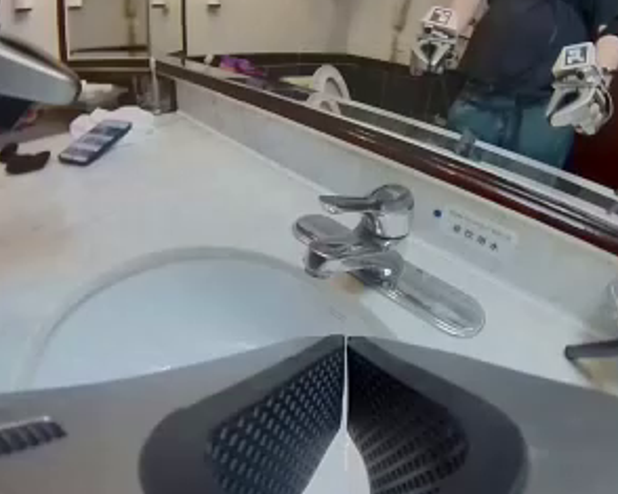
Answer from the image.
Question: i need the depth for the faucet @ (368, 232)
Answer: 32.7cm.

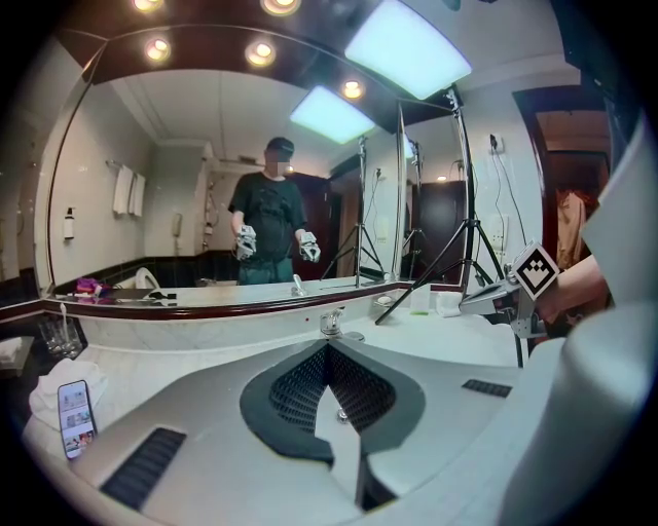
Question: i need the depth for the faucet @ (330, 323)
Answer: 39.1cm.

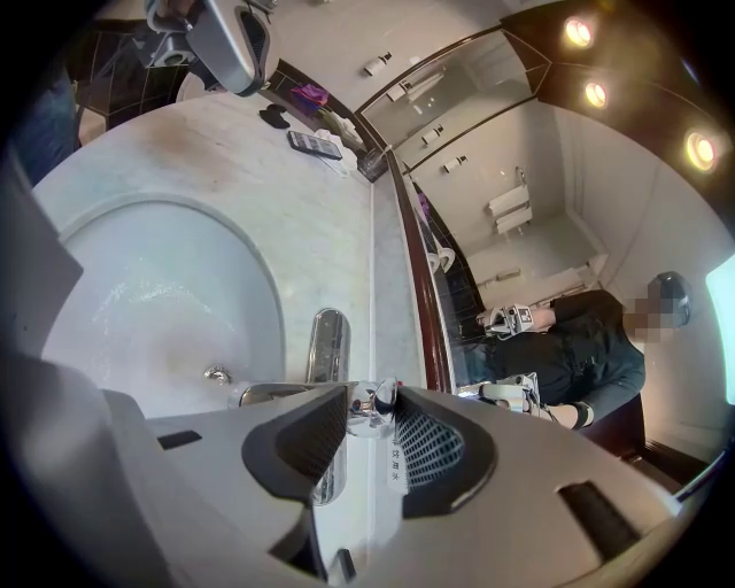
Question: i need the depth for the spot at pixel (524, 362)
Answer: 53.4cm.

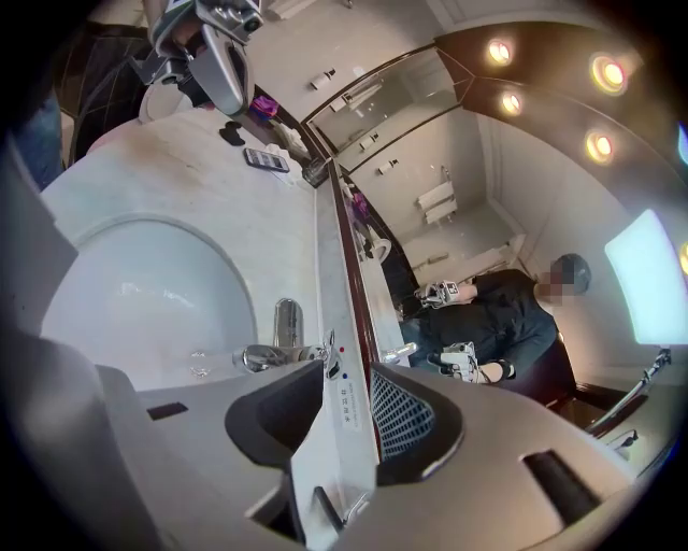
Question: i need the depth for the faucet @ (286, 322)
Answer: 30.0cm.

